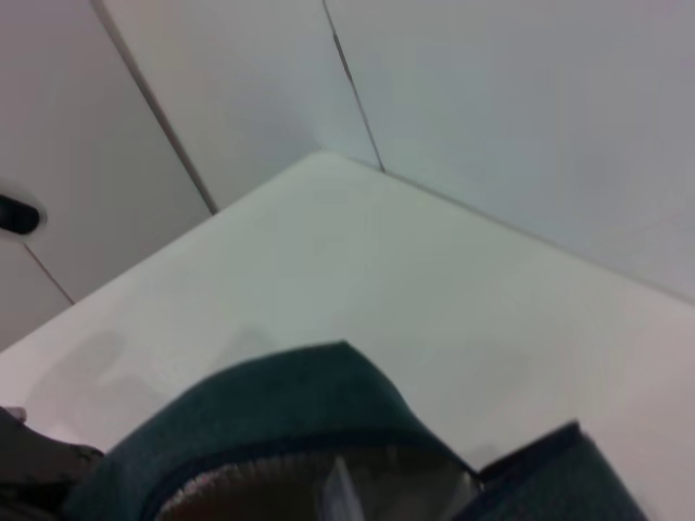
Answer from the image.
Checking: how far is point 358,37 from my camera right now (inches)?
about 20.4 inches
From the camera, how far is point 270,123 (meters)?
about 0.823 meters
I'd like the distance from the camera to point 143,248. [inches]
about 59.3 inches
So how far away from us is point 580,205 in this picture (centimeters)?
about 45.5 centimeters
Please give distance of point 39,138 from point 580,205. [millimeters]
about 1149 millimeters
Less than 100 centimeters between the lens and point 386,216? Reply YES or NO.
YES
